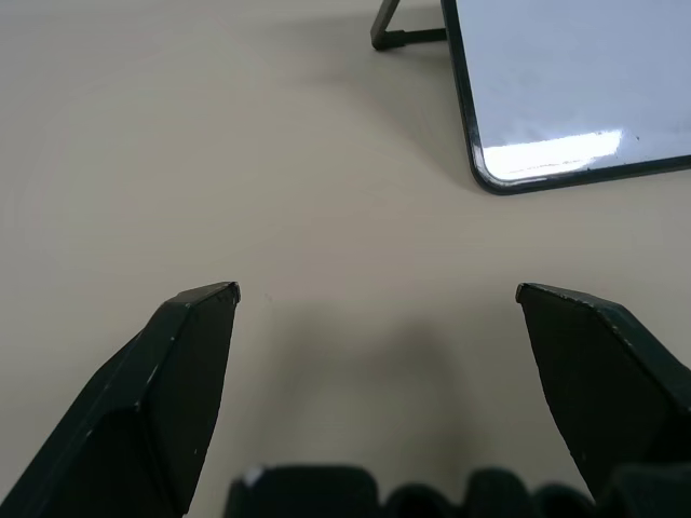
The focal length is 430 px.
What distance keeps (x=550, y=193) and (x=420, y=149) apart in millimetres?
56

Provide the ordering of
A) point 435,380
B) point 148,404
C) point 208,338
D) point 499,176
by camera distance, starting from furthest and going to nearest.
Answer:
1. point 499,176
2. point 435,380
3. point 208,338
4. point 148,404

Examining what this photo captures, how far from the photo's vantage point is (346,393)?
111 millimetres

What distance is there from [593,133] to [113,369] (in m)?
0.18

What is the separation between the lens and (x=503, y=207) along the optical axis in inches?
6.53

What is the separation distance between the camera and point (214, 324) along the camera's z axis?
8.4cm

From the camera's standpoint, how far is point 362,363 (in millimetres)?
118

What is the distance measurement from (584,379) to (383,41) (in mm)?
205

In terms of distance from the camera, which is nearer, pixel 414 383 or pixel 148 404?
pixel 148 404

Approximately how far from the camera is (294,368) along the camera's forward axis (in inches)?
4.52

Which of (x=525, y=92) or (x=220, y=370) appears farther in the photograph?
(x=525, y=92)

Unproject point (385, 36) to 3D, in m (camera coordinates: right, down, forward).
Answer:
(0.021, -0.119, 0.224)

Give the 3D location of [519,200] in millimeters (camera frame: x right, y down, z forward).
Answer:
(69, -24, 168)

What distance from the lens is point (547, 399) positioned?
8.9cm

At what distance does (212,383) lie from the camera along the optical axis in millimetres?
82

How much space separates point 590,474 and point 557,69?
0.15 m

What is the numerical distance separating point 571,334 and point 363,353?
5.6 cm

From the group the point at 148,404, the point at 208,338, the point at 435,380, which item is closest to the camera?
the point at 148,404

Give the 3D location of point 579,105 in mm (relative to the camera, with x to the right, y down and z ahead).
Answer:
(90, -60, 163)

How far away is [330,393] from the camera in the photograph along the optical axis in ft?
0.36

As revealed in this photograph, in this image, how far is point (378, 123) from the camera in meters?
0.19

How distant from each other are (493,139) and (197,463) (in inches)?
5.66

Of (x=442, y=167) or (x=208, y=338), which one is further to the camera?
(x=442, y=167)
